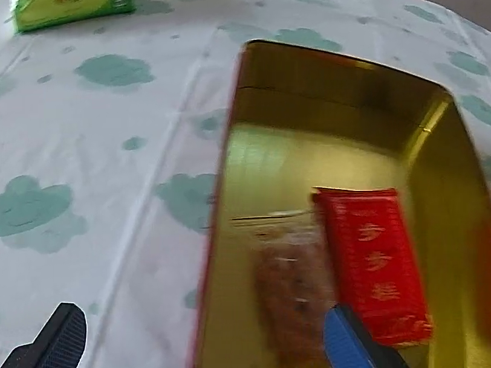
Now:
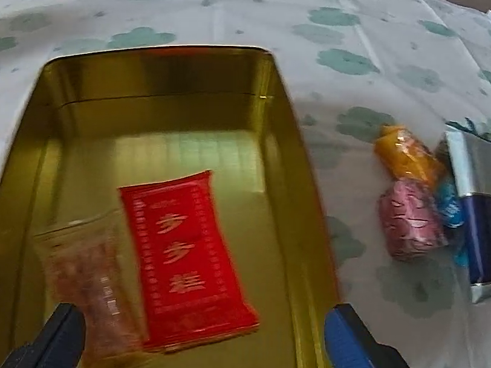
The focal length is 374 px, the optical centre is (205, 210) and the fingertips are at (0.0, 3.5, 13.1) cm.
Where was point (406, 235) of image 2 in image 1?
out of view
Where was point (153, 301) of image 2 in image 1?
[359, 305]
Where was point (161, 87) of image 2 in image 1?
[346, 97]
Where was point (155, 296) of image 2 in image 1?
[360, 301]
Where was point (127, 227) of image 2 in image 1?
[326, 228]
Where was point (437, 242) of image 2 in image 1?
out of view
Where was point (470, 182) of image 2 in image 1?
out of view
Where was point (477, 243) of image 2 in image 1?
out of view
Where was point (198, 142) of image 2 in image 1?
[368, 157]
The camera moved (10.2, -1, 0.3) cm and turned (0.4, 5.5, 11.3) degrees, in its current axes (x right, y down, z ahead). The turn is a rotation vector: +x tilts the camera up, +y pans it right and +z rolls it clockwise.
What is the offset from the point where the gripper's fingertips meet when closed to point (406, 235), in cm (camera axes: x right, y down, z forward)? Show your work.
Match in image 1: out of view, so can't triangulate
Estimated depth ≈ 21.2 cm
Right of the camera ≈ 12.7 cm
Down from the camera ≈ 1.6 cm
From the fingertips = (right, down, depth) - fingertips = (12.7, 1.6, 21.2) - (0.0, 3.5, 13.1) = (12.7, -1.9, 8.1) cm
Between the fingers? no
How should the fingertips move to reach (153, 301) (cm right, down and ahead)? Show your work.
Match in image 1: (359, 305)
Lens distortion: too large to triangulate
Estimated depth ≈ 19.3 cm
Right of the camera = (x - centre x) · depth / focal length = (153 - 205) · 19.3 / 374 = -2.7 cm
Down from the camera = (y - centre y) · depth / focal length = (301 - 210) · 19.3 / 374 = 4.7 cm
From the fingertips = (right, down, depth) - fingertips = (-2.7, 4.7, 19.3) - (0.0, 3.5, 13.1) = (-2.7, 1.2, 6.2) cm
Between the fingers? no
